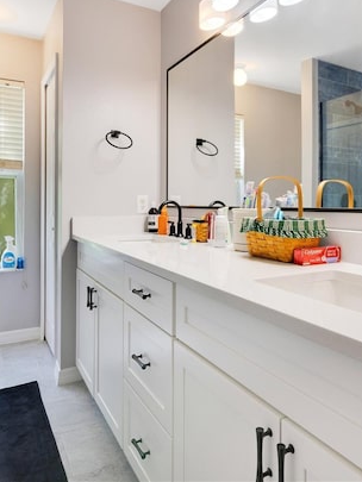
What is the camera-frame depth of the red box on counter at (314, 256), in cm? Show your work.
Opposite edges: (293, 258), (341, 253)
Physical size across the line of sight ≈ 15.7 cm
Apparent size = √((341 - 293)² + (258 - 253)²) = 48 px
Focal length ≈ 380 px
Distance from the camera = focal length × physical size / apparent size = 380 × 15.7 / 48 = 124.3 cm
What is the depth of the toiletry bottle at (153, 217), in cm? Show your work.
Opposite edges: (154, 206), (151, 232)
Physical size across the line of sight ≈ 17.0 cm
Apparent size = √((154 - 151)² + (232 - 206)²) = 26 px
Distance from the camera = focal length × physical size / apparent size = 380 × 17.0 / 26 = 248.5 cm
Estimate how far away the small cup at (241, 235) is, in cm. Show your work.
Opposite edges: (243, 207), (243, 251)
Physical size across the line of sight ≈ 18.1 cm
Apparent size = 251 - 207 = 44 px
Distance from the camera = focal length × physical size / apparent size = 380 × 18.1 / 44 = 156.3 cm
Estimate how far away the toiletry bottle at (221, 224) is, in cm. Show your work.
Opposite edges: (221, 207), (221, 246)
Physical size across the line of sight ≈ 18.1 cm
Apparent size = 246 - 207 = 39 px
Distance from the camera = focal length × physical size / apparent size = 380 × 18.1 / 39 = 176.4 cm
